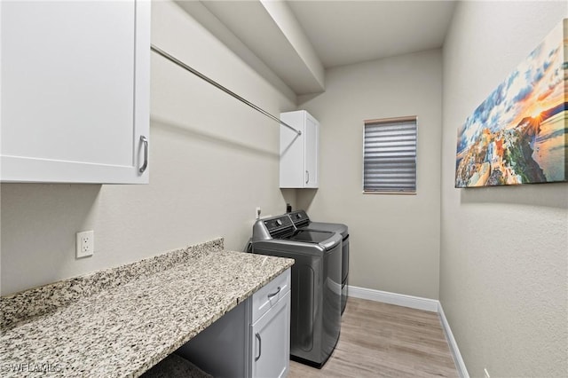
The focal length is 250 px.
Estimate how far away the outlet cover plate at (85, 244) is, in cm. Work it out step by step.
Opposite edges: (85, 230), (85, 257)
Actual size ≈ 11.9 cm
Apparent size = 257 − 230 = 27 px
Distance = focal length × actual size ÷ apparent size = 250 × 11.9 ÷ 27 = 110.2 cm
